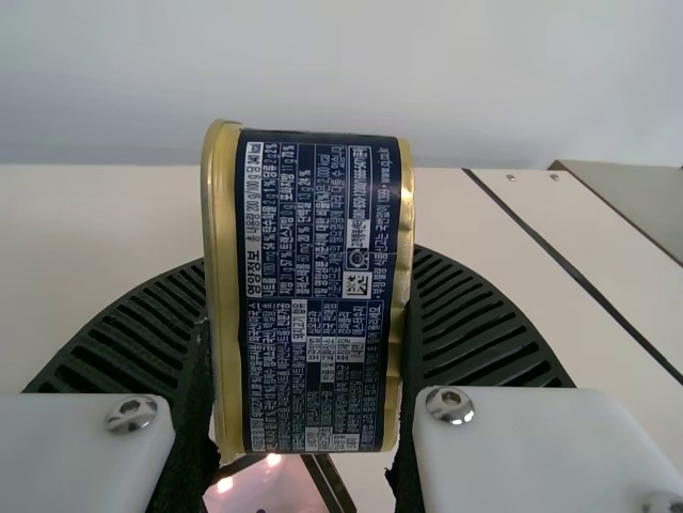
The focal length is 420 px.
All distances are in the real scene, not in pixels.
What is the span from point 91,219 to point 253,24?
0.593 feet

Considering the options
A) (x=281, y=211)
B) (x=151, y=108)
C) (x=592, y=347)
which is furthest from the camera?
(x=592, y=347)

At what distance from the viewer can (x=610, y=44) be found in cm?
47.9

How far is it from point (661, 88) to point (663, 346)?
397 millimetres

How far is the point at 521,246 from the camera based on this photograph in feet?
1.415

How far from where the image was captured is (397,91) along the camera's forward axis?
1.332ft

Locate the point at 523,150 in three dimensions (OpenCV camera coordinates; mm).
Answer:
(249, -136, 567)

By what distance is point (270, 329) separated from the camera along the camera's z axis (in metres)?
0.100

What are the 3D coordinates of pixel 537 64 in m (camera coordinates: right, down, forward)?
(0.217, -0.205, 0.457)

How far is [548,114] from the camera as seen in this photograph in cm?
53.0

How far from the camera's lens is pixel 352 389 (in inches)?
4.17

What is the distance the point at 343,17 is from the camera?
12.80 inches

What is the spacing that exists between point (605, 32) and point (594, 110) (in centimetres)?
12.8

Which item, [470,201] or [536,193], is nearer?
[470,201]

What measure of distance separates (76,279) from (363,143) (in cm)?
18.3

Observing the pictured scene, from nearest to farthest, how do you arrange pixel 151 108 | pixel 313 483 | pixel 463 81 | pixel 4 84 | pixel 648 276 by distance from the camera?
pixel 313 483 < pixel 4 84 < pixel 151 108 < pixel 463 81 < pixel 648 276

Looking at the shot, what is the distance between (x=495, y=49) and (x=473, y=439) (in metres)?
0.445

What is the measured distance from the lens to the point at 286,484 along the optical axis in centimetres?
18.7

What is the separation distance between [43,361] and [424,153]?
0.414 meters

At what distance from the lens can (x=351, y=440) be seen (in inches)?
4.30

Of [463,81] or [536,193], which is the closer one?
[463,81]

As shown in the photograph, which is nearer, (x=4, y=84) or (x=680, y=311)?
(x=4, y=84)

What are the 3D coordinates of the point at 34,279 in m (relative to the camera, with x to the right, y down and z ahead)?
(-0.149, 0.014, 0.199)
